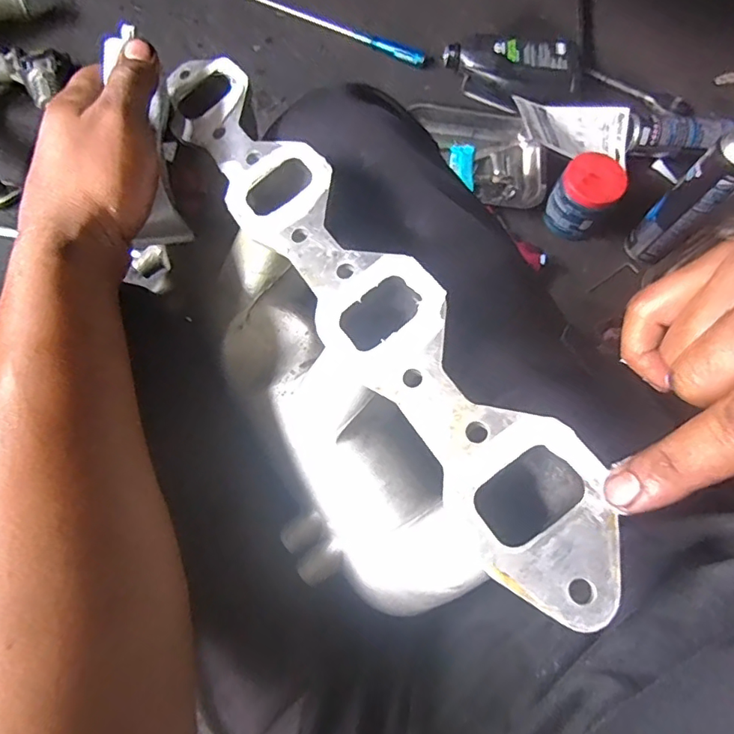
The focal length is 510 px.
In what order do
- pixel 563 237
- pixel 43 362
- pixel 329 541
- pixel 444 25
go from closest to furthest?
1. pixel 43 362
2. pixel 329 541
3. pixel 563 237
4. pixel 444 25

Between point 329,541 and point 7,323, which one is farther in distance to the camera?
point 329,541

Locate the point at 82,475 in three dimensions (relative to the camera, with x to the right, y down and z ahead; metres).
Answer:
(-0.120, 0.046, 0.215)

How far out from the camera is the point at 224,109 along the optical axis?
0.328m

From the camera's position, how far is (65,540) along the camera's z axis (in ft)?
0.651

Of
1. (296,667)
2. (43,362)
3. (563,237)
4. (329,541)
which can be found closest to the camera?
(43,362)

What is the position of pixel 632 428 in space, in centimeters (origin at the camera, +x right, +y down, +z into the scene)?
(16.3, 3.8, 31.4)

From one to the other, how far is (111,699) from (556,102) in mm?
1000

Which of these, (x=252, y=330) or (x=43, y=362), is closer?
(x=43, y=362)

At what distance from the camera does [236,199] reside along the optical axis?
29.9 cm

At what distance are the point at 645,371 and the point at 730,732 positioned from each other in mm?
139

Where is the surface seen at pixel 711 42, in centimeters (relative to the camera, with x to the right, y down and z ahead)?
(69.0, -65.0, 102.4)

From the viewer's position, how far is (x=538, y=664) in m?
0.227

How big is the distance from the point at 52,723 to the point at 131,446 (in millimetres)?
113

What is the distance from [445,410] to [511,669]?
0.125 m

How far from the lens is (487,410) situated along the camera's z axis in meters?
0.218

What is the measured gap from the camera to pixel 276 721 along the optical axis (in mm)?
303

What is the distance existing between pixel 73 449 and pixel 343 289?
142 millimetres

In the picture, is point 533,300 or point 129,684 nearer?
point 129,684

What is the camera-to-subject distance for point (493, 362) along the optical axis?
322 millimetres

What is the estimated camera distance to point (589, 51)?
0.993 metres

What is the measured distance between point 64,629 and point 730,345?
10.27 inches

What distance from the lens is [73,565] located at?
0.195 m
